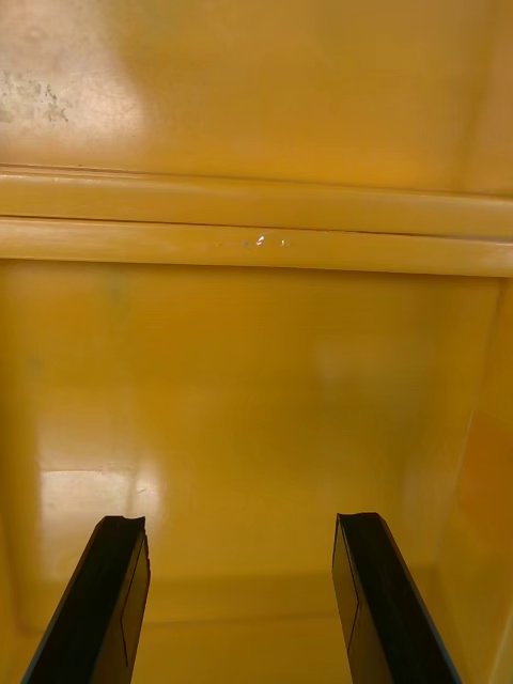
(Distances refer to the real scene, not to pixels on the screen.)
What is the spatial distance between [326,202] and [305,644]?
311 mm

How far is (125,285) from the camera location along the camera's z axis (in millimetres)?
227

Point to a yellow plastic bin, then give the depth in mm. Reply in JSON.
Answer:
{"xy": [258, 374], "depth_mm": 249}

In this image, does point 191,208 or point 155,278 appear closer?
point 191,208

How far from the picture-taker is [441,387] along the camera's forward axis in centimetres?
26.4

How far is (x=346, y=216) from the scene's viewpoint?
0.534ft

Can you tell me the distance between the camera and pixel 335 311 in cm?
24.2

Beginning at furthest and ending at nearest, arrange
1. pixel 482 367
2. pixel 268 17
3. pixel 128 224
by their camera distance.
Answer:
1. pixel 482 367
2. pixel 268 17
3. pixel 128 224

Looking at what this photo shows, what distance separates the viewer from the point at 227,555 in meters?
0.287

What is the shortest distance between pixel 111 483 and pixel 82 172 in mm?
183

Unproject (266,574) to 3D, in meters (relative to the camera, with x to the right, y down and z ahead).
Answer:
(0.014, 0.172, 0.295)

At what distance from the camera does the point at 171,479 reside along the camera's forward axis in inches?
10.44

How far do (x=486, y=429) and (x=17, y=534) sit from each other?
12.12 inches

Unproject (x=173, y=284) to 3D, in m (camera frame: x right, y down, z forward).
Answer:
(-0.039, -0.026, 0.229)

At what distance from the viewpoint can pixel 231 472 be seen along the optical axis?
268 millimetres

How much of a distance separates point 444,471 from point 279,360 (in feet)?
0.471

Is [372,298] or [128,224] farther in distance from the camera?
[372,298]

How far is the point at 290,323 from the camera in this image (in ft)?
0.792
